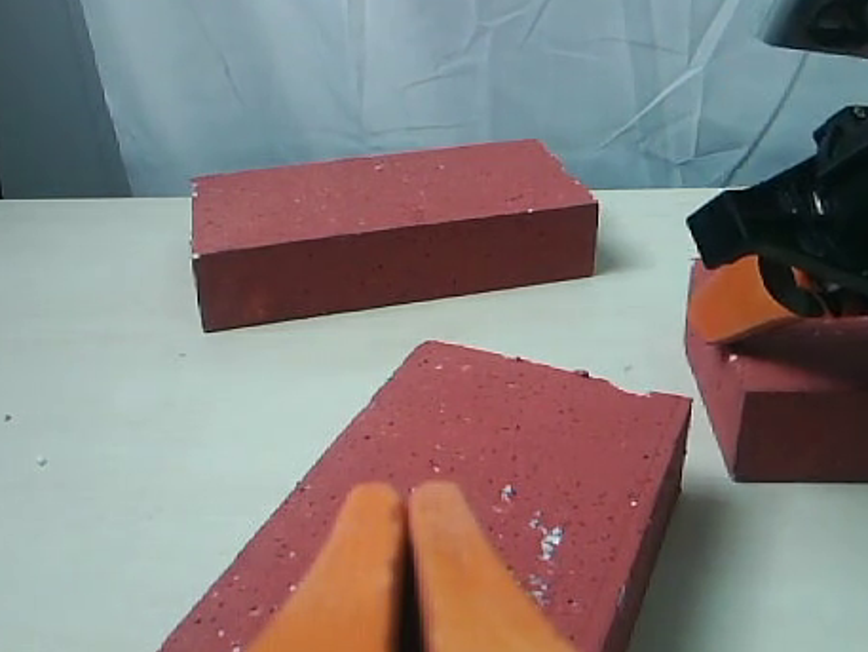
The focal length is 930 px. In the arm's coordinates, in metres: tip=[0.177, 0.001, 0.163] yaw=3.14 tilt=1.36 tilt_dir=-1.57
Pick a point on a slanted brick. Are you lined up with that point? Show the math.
Slanted brick: pixel (549, 447)
Going straight down, the gripper lands: below the image
Error right in the image ≈ 0.055 m
Error up in the image ≈ 0.188 m
Image right, in the arm's axes = (cos(yaw), sin(yaw)) = (cos(3.14), sin(3.14)) = (-1.000, 0.002)
Image up, in the arm's axes = (-sin(yaw), cos(yaw)) = (-0.002, -1.000)
Move = error right × image right + error up × image up = 0.055 × (-1.000, 0.002) + 0.188 × (-0.002, -1.000) = (-0.055, -0.188) m
Goal = tip + move = (0.177, 0.001) + (-0.055, -0.188) = (0.122, -0.187) m
Length of the move = √((-0.055)² + (-0.188)²) = 0.196 m
Lined up (within 0.02 m)? 0.196 ≥ 0.02, so no
